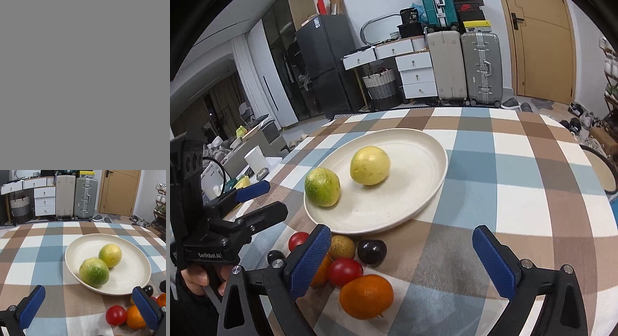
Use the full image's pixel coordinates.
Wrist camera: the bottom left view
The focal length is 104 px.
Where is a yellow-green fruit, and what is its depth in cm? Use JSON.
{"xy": [110, 255], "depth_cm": 23.3}
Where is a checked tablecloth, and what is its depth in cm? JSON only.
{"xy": [23, 258], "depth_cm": 25.3}
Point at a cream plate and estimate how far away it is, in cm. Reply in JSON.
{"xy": [135, 278], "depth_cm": 22.9}
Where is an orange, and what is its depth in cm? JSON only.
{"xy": [134, 317], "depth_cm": 13.2}
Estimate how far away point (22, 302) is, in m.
0.07
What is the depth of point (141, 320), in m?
0.13
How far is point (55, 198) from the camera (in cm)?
185.7
